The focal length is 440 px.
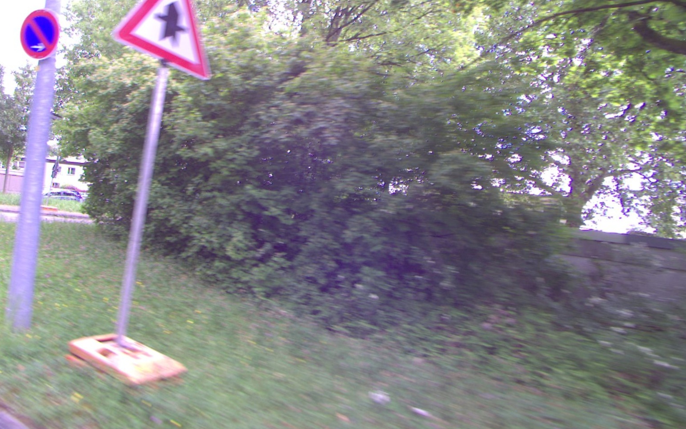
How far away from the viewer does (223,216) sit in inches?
260

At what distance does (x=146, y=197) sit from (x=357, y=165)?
14.2 feet

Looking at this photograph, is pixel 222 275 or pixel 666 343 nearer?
pixel 666 343

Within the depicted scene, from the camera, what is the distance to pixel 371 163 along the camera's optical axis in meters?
5.47

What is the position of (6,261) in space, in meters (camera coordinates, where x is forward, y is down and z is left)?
(5.99, 0.63, 4.75)

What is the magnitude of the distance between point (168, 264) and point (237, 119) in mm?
2602

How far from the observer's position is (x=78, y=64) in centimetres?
843

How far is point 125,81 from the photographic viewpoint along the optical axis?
27.0 feet

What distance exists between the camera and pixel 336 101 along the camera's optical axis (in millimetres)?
5595

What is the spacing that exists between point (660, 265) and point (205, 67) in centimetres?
572

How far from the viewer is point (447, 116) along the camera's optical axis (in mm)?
5000

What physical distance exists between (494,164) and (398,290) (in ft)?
6.35

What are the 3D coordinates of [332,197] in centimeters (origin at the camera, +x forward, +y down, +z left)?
(564, -21, 14)

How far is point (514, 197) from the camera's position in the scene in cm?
605

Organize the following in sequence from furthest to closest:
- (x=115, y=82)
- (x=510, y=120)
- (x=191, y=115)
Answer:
(x=115, y=82) > (x=191, y=115) > (x=510, y=120)

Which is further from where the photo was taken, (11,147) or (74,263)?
(11,147)

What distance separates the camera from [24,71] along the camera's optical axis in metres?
23.6

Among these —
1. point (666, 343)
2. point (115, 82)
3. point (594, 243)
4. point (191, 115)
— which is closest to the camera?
point (666, 343)

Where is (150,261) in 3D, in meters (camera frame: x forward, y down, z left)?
(7.51, 0.78, 3.34)

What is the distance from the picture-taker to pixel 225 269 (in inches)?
255

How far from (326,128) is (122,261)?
163 inches

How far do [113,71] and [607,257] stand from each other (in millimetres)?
9270

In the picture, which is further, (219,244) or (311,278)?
(219,244)
